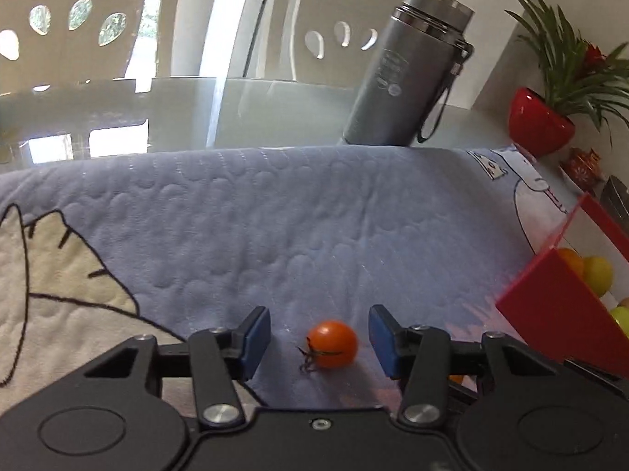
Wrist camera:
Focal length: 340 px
With depth measured from the camera, does `depth(the small orange-red tomato at <331, 340>) > depth(the red potted plant)` hold?
a. no
b. yes
a

Is it wrong to say the small orange-red tomato at <331, 340> isn't to the left of the red potted plant?
a. no
b. yes
b

Counting sideways only, which of the grey bottle at <420, 56> or the red potted plant sits farther from the right side of the frame?
a. the grey bottle
b. the red potted plant
a

Scanning upward from the bottom edge of the image, which of the grey bottle at <420, 56> or the small orange-red tomato at <331, 340> do you hit last?
a. the grey bottle
b. the small orange-red tomato
a

Which way should the grey bottle at <420, 56> slide to reach the farther side edge of the photo, right or left?
a. left
b. right
a

